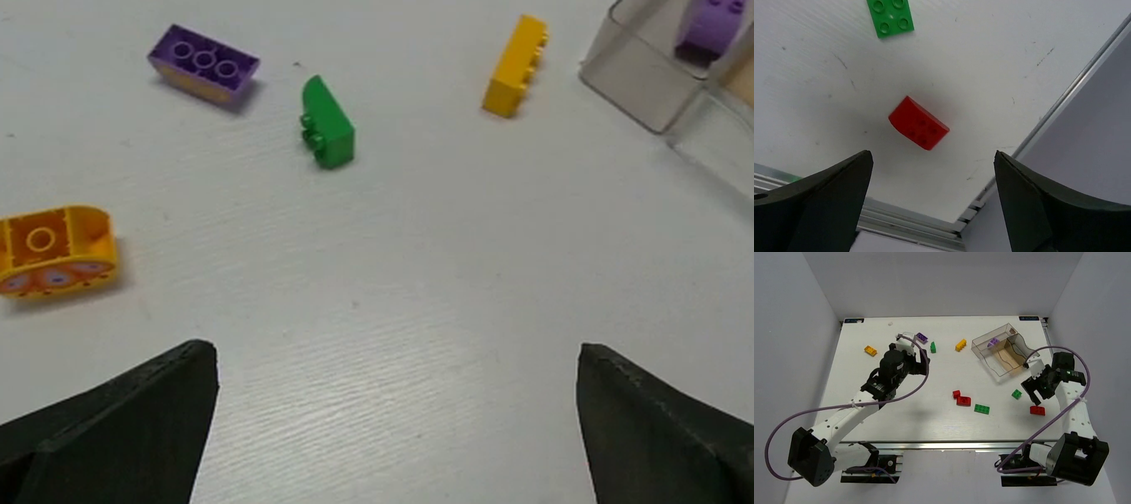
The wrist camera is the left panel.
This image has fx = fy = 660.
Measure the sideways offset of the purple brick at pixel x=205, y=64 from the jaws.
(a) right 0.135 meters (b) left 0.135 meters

(b)

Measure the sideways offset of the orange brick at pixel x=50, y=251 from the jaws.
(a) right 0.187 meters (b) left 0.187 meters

(b)

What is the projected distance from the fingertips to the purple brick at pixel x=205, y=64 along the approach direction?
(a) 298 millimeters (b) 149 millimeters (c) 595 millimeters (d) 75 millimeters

(a)

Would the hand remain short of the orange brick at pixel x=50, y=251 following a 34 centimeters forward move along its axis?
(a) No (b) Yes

(a)

